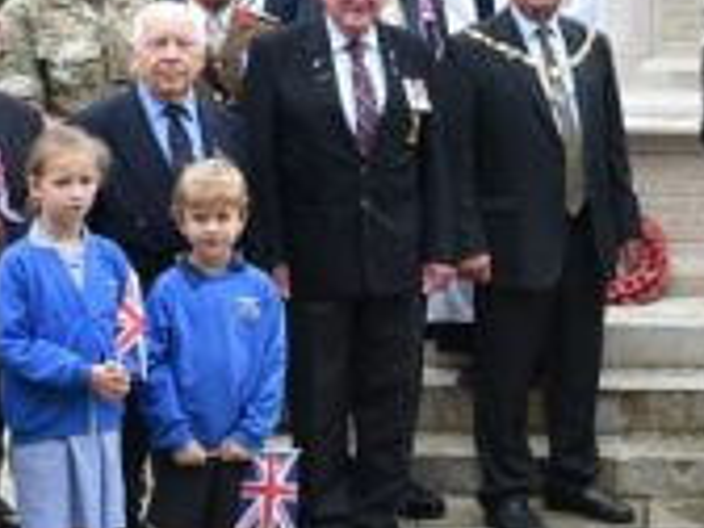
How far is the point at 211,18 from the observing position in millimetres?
6994

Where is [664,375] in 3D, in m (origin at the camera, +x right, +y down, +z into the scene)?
(1.14, 0.41, 7.78)

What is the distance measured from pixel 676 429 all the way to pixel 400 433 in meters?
1.33

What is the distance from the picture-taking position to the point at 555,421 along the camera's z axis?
7179 mm

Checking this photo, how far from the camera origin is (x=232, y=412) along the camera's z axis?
5.64 metres

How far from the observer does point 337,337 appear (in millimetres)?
6542

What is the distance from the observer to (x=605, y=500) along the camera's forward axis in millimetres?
7080

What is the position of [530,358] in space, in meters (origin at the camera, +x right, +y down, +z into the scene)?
(0.58, 0.31, 6.98)

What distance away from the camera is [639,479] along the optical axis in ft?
24.0

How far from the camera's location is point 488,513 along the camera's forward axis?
704 cm

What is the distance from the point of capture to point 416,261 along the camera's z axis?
6.56 m

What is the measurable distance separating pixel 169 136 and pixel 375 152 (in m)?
0.69

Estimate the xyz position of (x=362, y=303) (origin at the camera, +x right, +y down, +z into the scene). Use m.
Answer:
(0.03, 0.12, 6.60)

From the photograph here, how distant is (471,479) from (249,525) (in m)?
1.86

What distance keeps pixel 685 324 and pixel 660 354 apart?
0.14 m

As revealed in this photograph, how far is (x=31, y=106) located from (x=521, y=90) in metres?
1.66

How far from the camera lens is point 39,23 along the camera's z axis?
6687 millimetres

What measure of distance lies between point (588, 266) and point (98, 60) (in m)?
1.71
